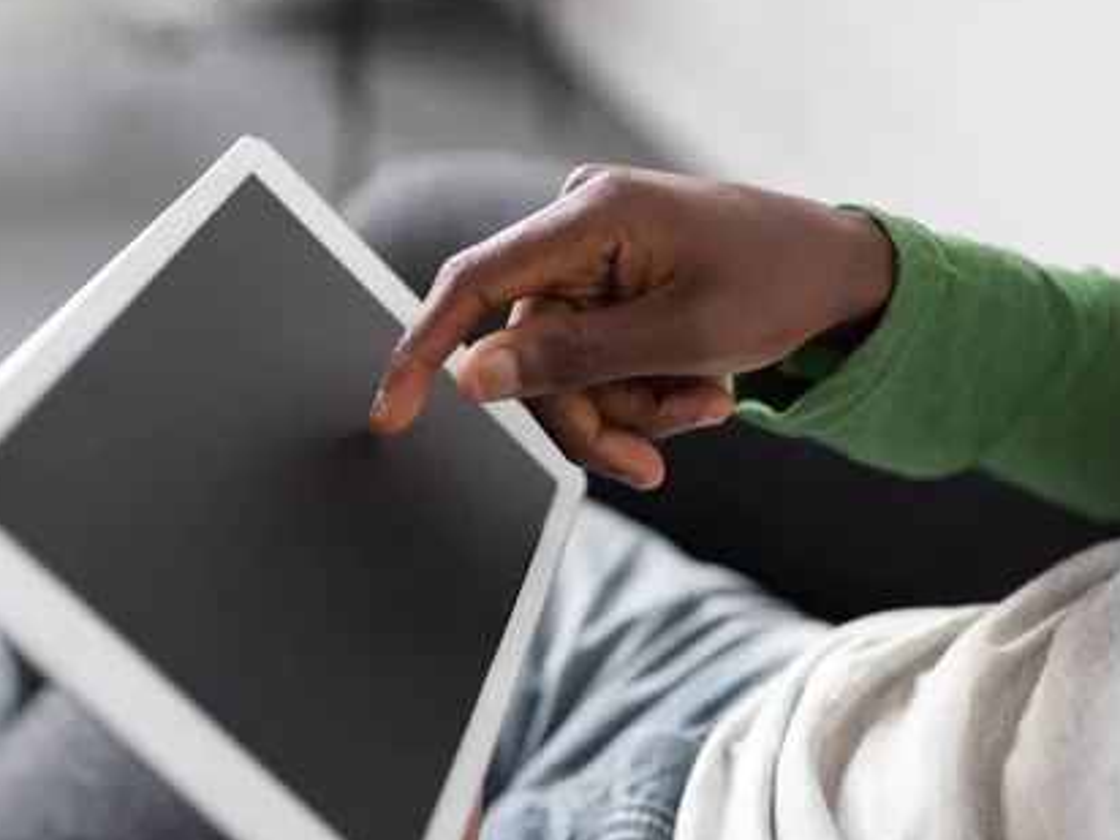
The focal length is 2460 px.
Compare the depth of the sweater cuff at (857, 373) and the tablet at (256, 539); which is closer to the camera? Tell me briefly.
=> It's the tablet.
